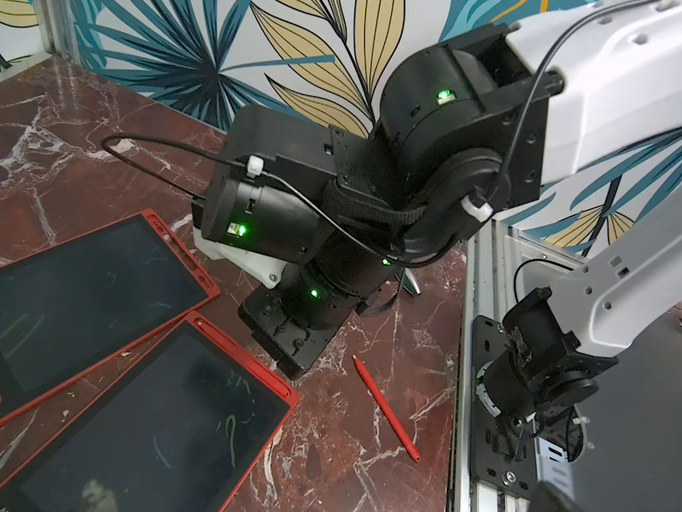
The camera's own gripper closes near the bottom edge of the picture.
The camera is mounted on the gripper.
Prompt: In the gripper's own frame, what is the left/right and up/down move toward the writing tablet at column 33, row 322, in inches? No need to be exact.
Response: 11 inches left; 5 inches down

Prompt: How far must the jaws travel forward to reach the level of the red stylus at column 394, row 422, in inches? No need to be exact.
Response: 10 inches

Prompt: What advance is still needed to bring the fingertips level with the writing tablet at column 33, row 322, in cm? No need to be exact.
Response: 26 centimetres

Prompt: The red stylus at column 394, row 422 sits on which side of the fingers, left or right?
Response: Right

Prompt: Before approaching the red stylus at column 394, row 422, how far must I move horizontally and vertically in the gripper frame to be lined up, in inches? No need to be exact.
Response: 3 inches right; 10 inches down

